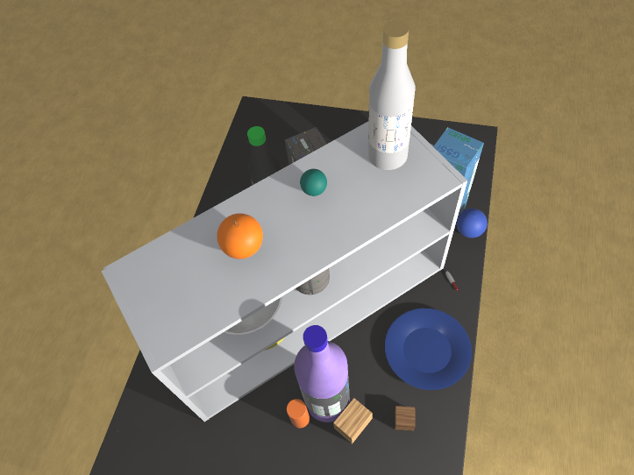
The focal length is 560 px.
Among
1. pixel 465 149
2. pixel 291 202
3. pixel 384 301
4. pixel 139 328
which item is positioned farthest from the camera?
pixel 384 301

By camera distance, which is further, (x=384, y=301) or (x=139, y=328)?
(x=384, y=301)

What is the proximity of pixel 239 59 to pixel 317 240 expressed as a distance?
86.35 inches

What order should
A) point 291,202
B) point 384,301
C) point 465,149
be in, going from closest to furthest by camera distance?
point 291,202
point 465,149
point 384,301

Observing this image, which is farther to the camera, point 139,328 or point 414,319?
point 414,319

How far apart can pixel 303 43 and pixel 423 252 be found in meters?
2.00

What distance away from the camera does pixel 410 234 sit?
934 mm

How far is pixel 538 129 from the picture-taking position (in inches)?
94.32

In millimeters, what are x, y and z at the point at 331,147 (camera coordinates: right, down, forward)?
(23, -140, 869)

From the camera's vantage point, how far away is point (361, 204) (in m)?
0.81

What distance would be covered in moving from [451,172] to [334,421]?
44.8 cm

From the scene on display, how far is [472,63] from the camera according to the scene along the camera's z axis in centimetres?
262.4

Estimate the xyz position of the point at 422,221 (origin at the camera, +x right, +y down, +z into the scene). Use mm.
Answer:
(178, -27, 946)

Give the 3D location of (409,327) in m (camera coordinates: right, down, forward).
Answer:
(0.166, 0.160, 0.993)

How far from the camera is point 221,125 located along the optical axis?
2.53 m

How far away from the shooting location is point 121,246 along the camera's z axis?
2235 mm

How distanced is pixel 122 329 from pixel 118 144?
0.92 m

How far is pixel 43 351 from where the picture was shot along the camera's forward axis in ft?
6.64

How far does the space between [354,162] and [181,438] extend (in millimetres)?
541

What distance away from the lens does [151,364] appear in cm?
70.6

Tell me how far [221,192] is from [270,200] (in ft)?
1.27

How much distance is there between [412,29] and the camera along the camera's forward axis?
2773 millimetres
